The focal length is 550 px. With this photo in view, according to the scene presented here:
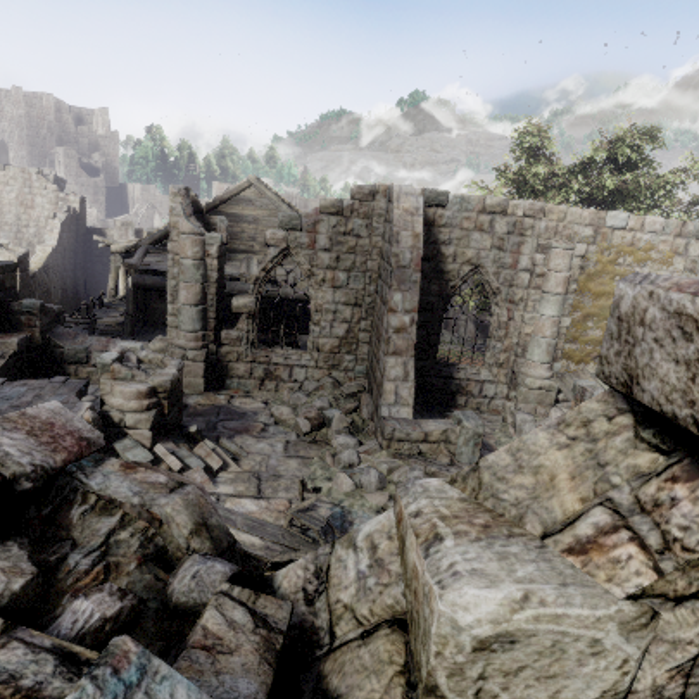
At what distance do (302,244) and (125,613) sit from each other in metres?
14.2

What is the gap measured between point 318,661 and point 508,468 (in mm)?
1006

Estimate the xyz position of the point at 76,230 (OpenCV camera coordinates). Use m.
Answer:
(-18.05, -7.79, 36.61)

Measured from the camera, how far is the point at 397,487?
2229mm

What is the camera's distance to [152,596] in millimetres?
1781

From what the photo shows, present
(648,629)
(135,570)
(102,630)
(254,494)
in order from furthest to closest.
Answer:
(254,494), (135,570), (648,629), (102,630)

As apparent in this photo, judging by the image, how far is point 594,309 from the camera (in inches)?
642

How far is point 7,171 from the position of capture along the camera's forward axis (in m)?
35.5

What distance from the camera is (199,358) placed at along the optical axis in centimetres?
1499

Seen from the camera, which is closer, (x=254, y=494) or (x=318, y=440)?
(x=254, y=494)

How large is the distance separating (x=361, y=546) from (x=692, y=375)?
1.32 m

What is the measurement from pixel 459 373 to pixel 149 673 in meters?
15.7

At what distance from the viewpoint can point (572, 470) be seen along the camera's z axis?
2021mm

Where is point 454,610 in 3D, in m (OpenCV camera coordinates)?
(0.30, 0.74, 1.52)

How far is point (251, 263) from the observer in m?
22.6

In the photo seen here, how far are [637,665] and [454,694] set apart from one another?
563 mm

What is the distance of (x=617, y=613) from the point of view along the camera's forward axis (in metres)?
1.57

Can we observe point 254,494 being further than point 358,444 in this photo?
No

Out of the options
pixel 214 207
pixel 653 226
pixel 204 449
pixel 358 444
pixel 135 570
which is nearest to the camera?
pixel 135 570

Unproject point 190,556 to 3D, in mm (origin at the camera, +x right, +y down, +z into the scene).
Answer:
(-588, 769, 1987)

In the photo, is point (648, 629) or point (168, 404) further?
point (168, 404)

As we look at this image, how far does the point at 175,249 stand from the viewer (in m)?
14.7

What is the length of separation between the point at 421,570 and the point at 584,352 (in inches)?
641
